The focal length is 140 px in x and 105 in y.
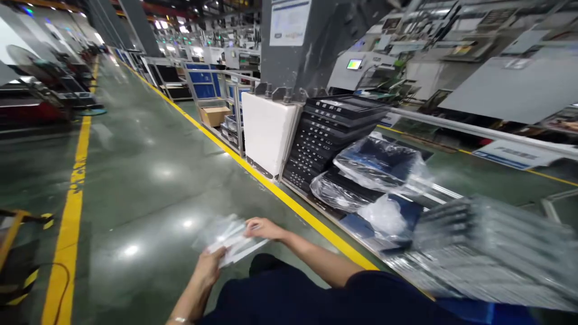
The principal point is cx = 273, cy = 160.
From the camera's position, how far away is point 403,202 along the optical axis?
1263 mm

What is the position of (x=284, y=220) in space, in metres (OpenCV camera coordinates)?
(0.105, 0.763, 1.365)

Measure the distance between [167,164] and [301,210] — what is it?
1.644 metres

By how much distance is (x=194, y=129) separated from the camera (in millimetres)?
2602

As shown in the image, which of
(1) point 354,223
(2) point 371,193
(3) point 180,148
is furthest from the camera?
(3) point 180,148

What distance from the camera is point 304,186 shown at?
1.413 metres

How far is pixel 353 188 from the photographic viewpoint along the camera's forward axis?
0.950 metres

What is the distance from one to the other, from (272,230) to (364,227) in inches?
41.21

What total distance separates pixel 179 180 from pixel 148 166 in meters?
0.445

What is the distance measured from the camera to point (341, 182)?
3.235ft

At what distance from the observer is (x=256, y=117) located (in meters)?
1.211

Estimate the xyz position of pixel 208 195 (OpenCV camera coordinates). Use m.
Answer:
(-0.676, 0.487, 1.475)

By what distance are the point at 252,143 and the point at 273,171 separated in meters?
0.480

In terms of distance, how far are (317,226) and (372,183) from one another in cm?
88.2

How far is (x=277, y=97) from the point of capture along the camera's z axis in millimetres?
1023

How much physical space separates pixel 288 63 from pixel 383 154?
1.108m

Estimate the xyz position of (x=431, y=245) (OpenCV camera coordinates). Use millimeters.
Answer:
(930, 669, 838)

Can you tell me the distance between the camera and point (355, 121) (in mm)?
791

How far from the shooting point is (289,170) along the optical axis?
56.63 inches

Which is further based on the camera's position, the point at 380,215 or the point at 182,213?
the point at 182,213

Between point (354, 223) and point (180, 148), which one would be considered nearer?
point (354, 223)

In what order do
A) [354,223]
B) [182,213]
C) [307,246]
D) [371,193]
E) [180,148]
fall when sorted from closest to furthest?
[307,246] → [371,193] → [354,223] → [182,213] → [180,148]

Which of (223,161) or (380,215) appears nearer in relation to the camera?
(380,215)
